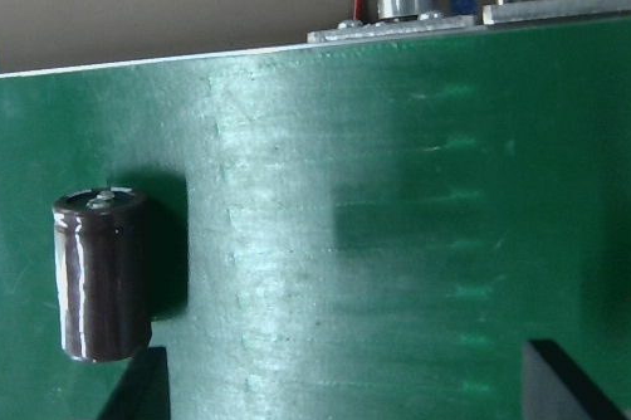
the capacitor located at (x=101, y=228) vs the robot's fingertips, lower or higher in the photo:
Higher
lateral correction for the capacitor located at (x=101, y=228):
Left 7.6 cm
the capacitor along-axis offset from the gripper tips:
3.0 cm
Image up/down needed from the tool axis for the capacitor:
Up
